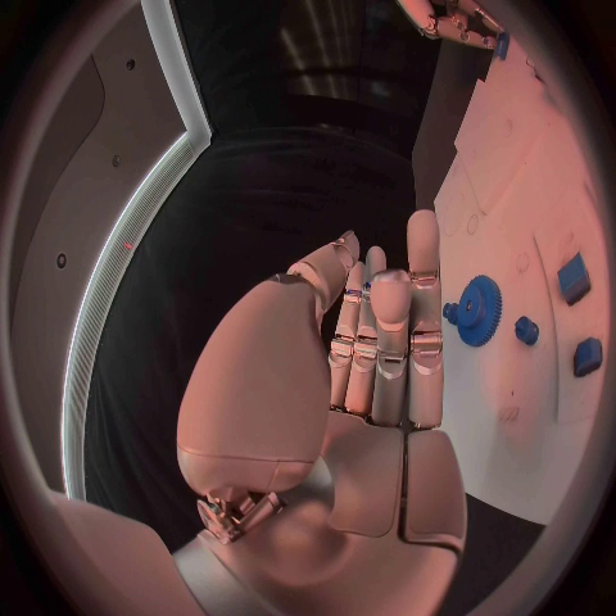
closer to camera: point (166, 226) or point (456, 401)?
Point (456, 401)
closer to camera: point (402, 236) or point (444, 256)?
Point (444, 256)
distance from camera to point (298, 218)? Roughly is fine.
Roughly 73 cm
Point (374, 193) — depth? Roughly is fine.
Roughly 74 cm
Point (173, 238) closer than 60 cm to the lens? Return a boolean.
False
Find the real distance, not the image one, between point (166, 226) and point (444, 256). Roughly is fine.
Roughly 134 cm
